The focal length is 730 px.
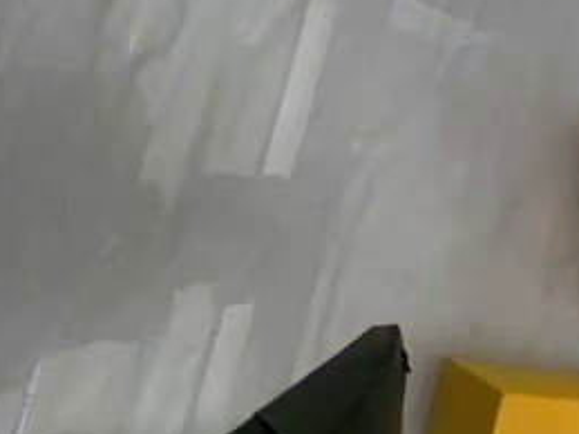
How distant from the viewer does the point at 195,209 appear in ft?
0.557

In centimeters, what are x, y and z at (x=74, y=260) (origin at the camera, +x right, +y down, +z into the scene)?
(-4.3, 0.9, 16.4)

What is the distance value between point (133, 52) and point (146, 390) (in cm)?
7.3

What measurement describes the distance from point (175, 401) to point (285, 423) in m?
0.102

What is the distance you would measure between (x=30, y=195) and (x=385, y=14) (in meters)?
0.089

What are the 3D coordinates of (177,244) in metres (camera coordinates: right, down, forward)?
(-0.023, 0.006, 0.170)

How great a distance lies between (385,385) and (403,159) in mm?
104

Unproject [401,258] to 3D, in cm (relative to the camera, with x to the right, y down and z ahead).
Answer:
(2.9, 1.1, 18.5)

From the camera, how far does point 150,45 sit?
0.541 feet

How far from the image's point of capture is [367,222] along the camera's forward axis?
18.2 centimetres

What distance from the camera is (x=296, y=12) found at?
173 mm

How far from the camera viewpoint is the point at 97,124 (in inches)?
6.43

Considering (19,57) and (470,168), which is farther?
(470,168)

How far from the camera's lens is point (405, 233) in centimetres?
18.5

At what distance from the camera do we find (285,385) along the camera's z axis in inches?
7.04

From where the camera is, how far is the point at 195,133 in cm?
16.9

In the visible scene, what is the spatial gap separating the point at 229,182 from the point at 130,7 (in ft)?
0.135

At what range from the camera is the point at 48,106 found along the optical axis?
161mm

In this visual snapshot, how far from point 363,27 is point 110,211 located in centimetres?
7.1

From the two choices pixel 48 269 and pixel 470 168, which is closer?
pixel 48 269
